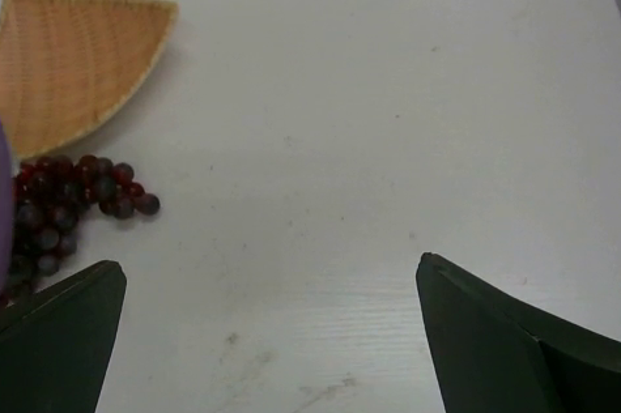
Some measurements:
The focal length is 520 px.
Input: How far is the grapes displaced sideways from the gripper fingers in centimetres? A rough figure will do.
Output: 18 to the left
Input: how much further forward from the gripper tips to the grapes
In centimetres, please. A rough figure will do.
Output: 20
